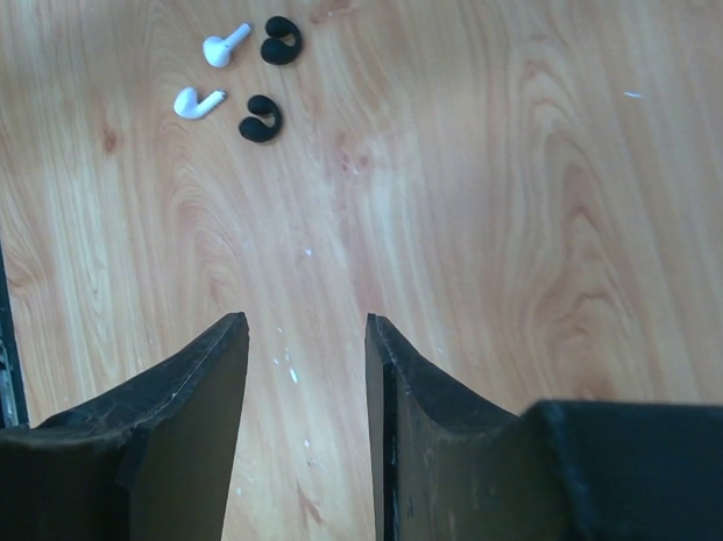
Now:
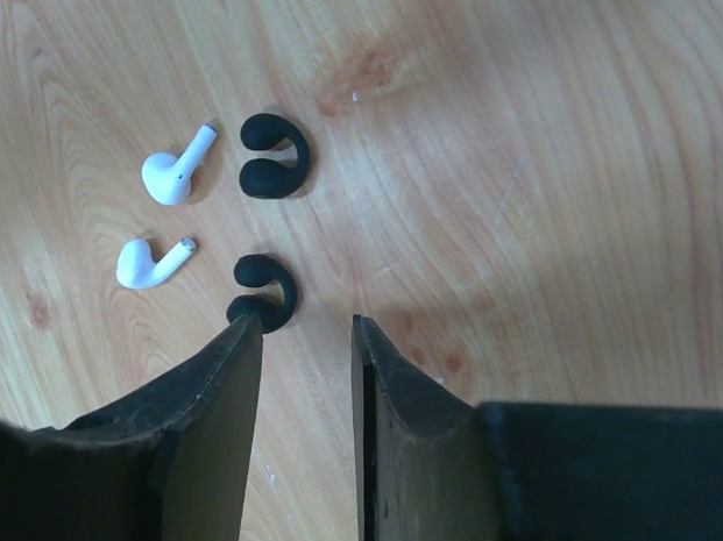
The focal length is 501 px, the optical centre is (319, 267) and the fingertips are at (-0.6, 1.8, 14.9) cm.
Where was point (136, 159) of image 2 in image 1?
[198, 44]
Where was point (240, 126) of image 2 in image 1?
[265, 22]
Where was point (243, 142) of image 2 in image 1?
[266, 30]
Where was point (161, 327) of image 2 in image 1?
[192, 148]
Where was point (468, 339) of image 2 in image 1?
[373, 146]
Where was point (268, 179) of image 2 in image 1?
[276, 48]
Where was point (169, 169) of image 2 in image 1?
[220, 42]
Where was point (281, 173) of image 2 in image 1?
[284, 47]
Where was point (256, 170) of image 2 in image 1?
[271, 43]
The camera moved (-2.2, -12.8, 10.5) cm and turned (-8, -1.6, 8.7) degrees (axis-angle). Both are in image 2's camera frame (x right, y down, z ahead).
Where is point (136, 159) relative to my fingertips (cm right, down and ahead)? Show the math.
Same point in image 1: (198, 44)
Lens distortion: small
Corrected for the turn = (198, 44) rotated by (8, 1.6, -8.7) degrees = (164, -22)
Parallax in y = -22 - 159 = -181 px
Pixels from centre = -22 - 267 = -289 px
Depth = (focal length · move down - pixels from centre · move ahead) / parallax = (501 · (-12.8) - (-289) · 10.5) / (-181) = (-6412.8 - (-3034.5)) / (-181) = -3378.3 / (-181) = 18.7 cm
Right of the camera = (x - centre x) · depth / focal length = (136 - 319) · 18.7 / 501 = -6.8 cm
Down from the camera = (y - centre y) · depth / focal length = (159 - 267) · 18.7 / 501 = -4.0 cm
Offset = (right, down, depth) - fingertips = (-6.8, -4.0, 18.7) - (-0.6, 1.8, 14.9) = (-6.2, -5.8, 3.8) cm
Between the fingers? no
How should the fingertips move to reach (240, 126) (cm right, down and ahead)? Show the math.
Same point in image 1: (265, 22)
Lens distortion: small
Corrected for the turn = (265, 22) rotated by (8, 1.6, -8.7) degrees = (230, -59)
Parallax in y = -59 - 126 = -185 px
Pixels from centre = -59 - 267 = -326 px
Depth = (focal length · move down - pixels from centre · move ahead) / parallax = (501 · (-12.8) - (-326) · 10.5) / (-185) = (-6412.8 - (-3423)) / (-185) = -2989.8 / (-185) = 16.2 cm
Right of the camera = (x - centre x) · depth / focal length = (240 - 319) · 16.2 / 501 = -2.6 cm
Down from the camera = (y - centre y) · depth / focal length = (126 - 267) · 16.2 / 501 = -4.6 cm
Offset = (right, down, depth) - fingertips = (-2.6, -4.6, 16.2) - (-0.6, 1.8, 14.9) = (-2.0, -6.4, 1.3) cm
Between the fingers? no
